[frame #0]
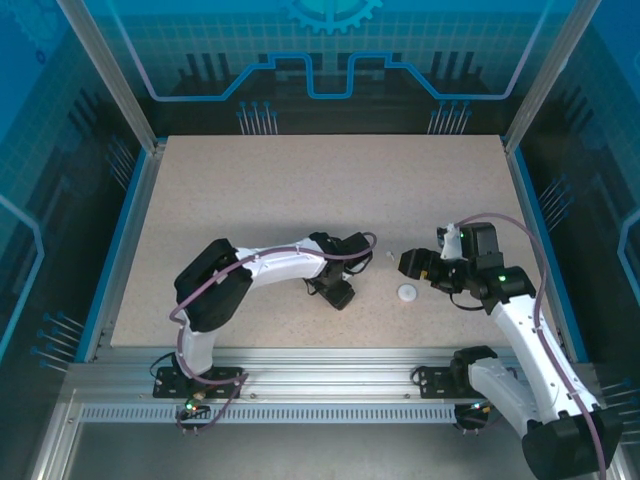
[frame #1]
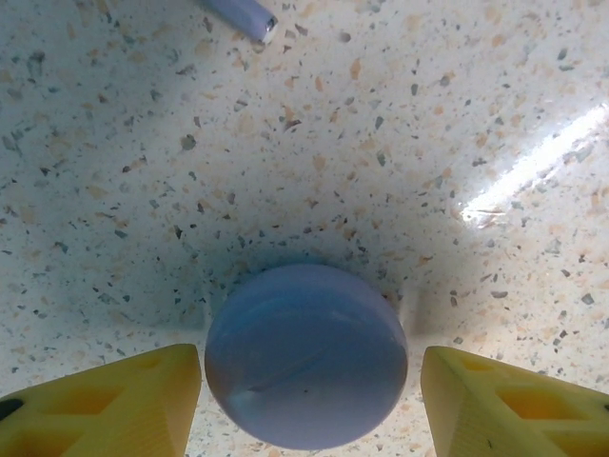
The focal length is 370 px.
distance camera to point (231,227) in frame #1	93 mm
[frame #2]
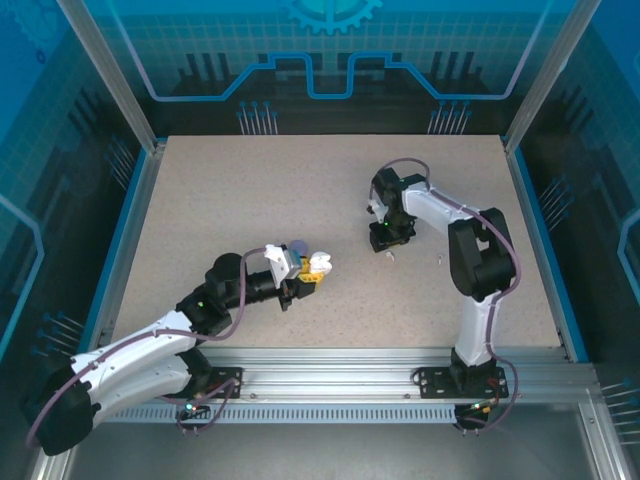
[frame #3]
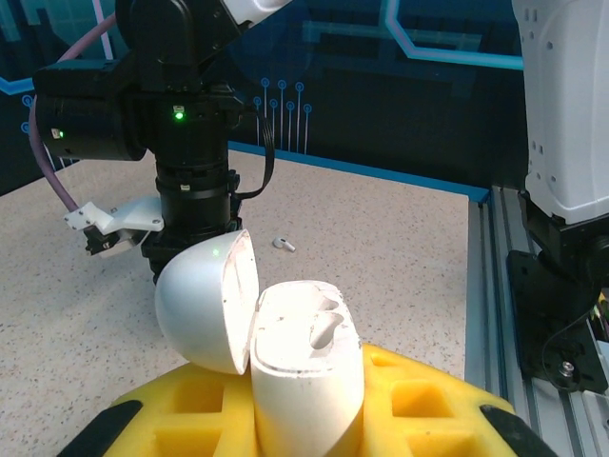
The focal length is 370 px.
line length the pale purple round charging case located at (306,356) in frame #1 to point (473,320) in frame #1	50 mm
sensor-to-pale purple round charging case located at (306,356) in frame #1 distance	76 mm
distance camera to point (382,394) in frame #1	80 mm
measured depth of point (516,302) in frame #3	417 mm
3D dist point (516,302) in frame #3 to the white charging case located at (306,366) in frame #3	436 mm
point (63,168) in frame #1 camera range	90 mm
